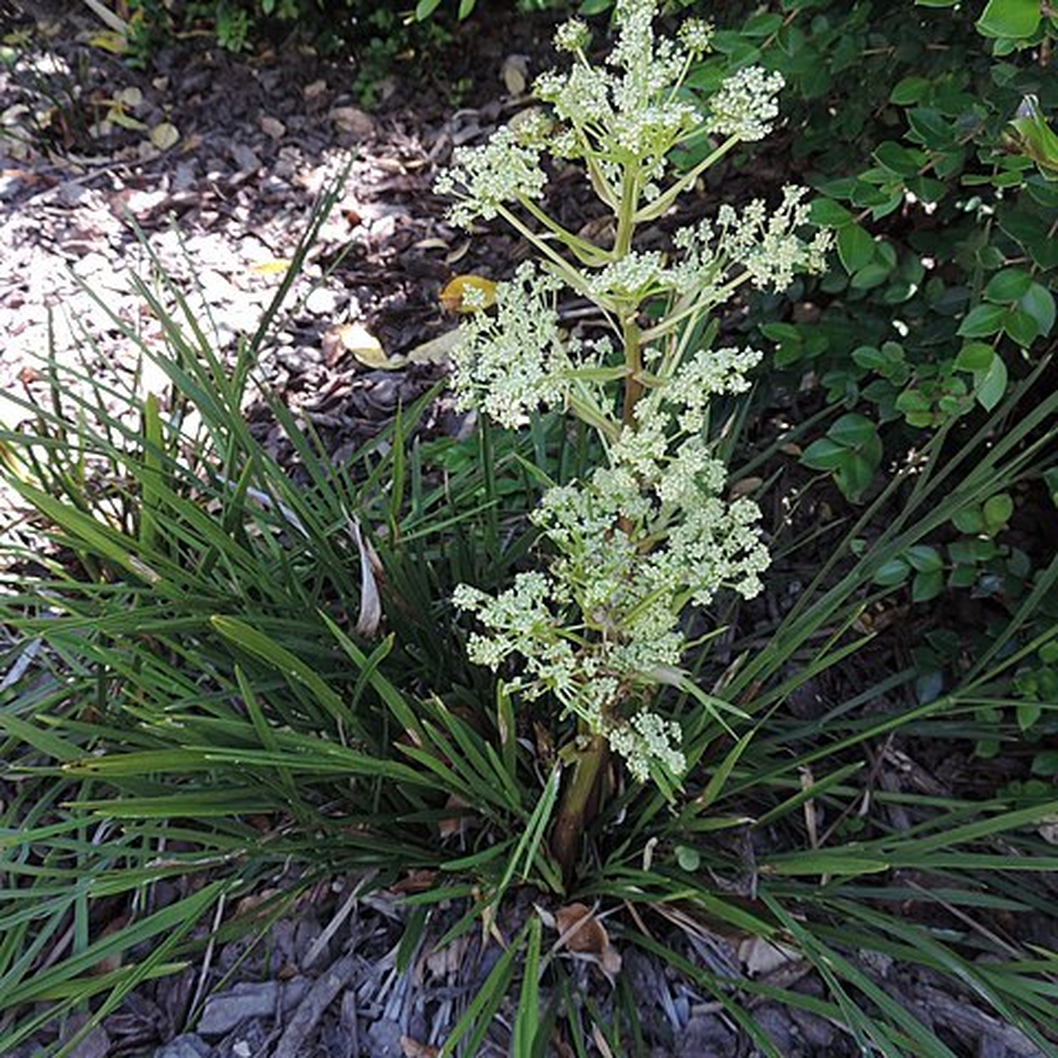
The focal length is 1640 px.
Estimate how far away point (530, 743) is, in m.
0.955
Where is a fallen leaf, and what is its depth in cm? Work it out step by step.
Position in the image: (358, 347)
Endpoints: (325, 336), (402, 364)
Size in the image = √((402 - 325)² + (364 - 336)²) = 82 px
Real size ≈ 6.5 cm
Distance = focal length · real size / size in the image = 1640 · 6.5 / 82 = 130.0 cm
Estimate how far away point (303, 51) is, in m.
1.634
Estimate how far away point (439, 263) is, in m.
1.383
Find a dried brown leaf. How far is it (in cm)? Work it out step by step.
Position in the image: (587, 937)
Endpoints: (560, 909), (618, 970)
Size in the image = √((618 - 560)² + (970 - 909)²) = 84 px
Real size ≈ 4.6 cm
Distance = focal length · real size / size in the image = 1640 · 4.6 / 84 = 89.8 cm
